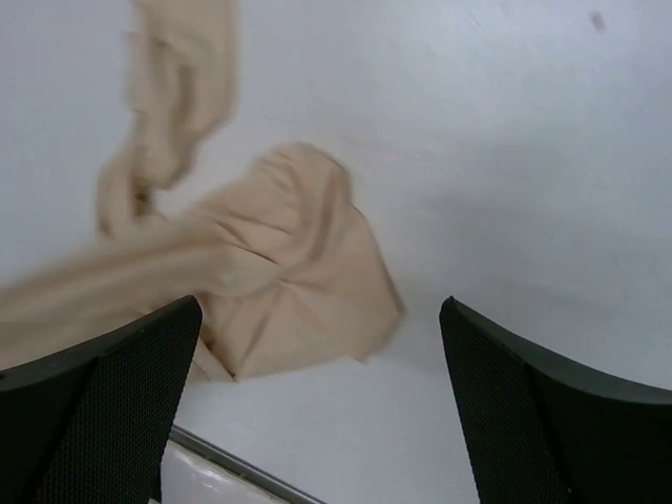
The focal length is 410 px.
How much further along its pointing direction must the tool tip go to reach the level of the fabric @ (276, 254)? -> 17 centimeters
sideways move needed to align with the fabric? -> Left 5 centimeters
